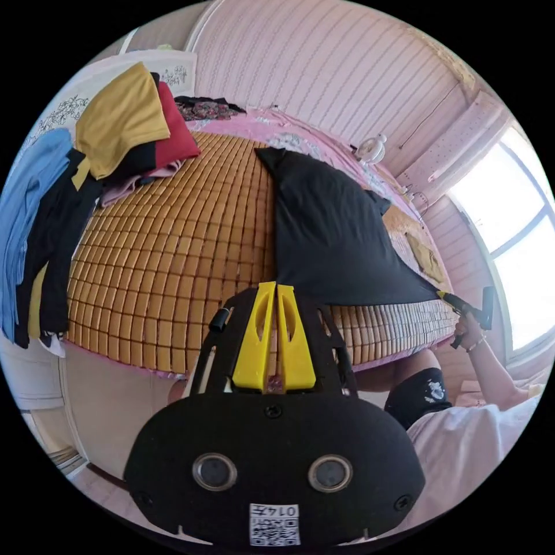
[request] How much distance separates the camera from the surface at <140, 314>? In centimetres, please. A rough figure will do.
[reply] Roughly 22 cm
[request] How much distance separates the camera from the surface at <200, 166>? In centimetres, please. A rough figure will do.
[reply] Roughly 41 cm
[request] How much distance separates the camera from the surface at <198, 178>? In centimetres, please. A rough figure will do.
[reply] Roughly 39 cm
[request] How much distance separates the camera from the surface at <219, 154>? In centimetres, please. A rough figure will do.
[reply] Roughly 47 cm
